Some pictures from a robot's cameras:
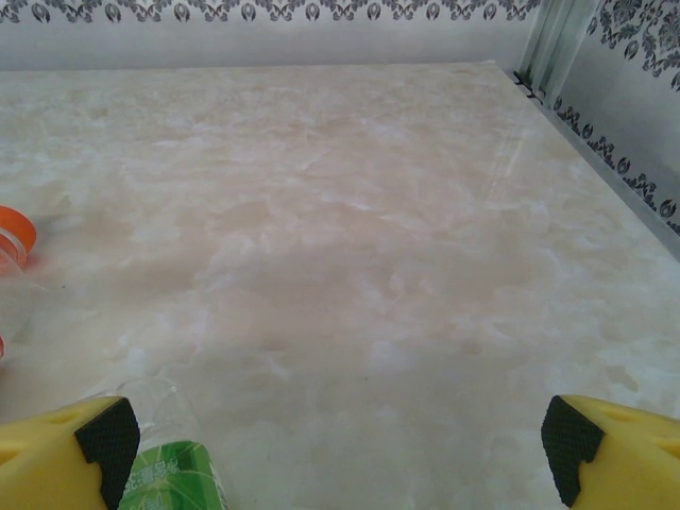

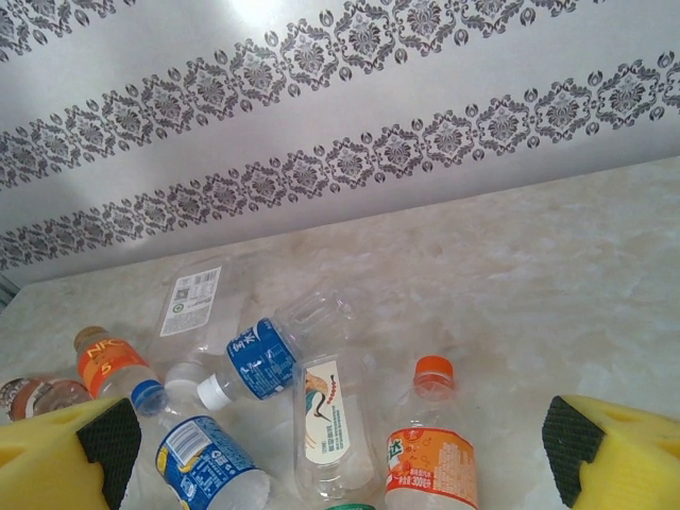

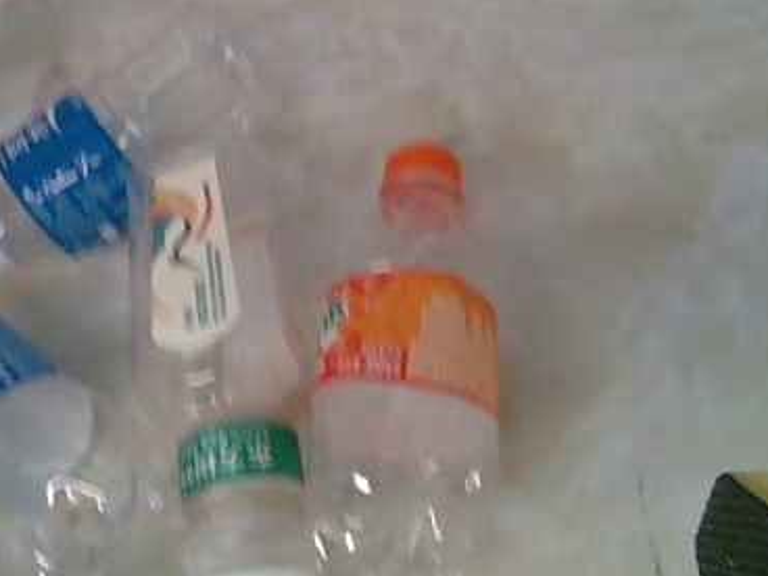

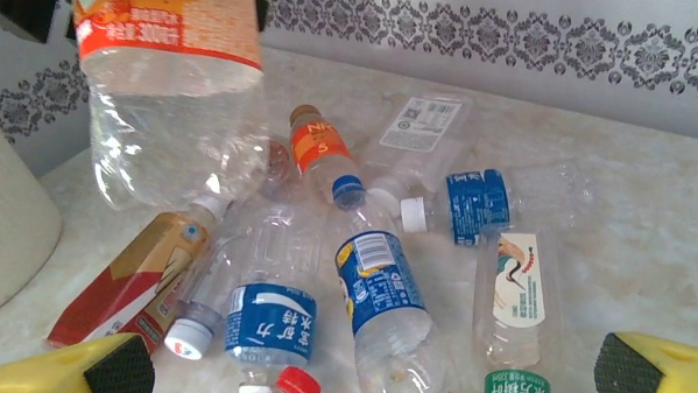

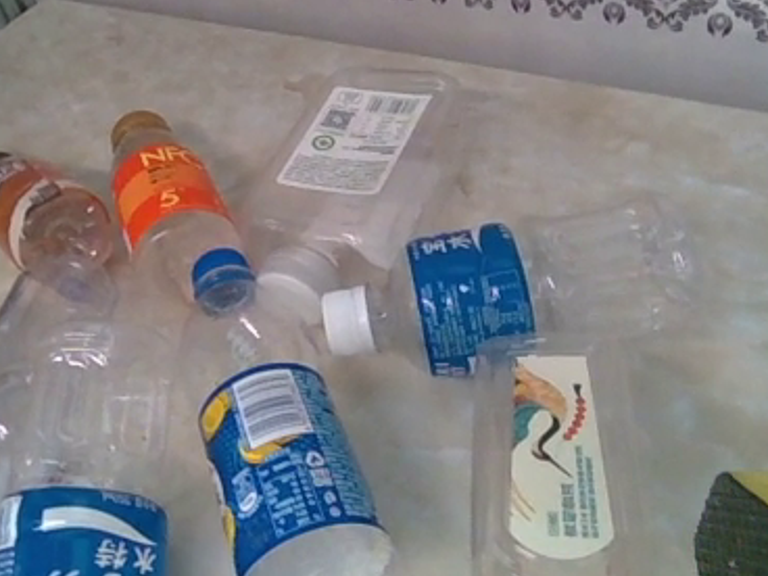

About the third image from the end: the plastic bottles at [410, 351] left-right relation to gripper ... right
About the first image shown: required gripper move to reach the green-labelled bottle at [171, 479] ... left 4.4 cm, then down 2.4 cm, then forward 0.2 cm
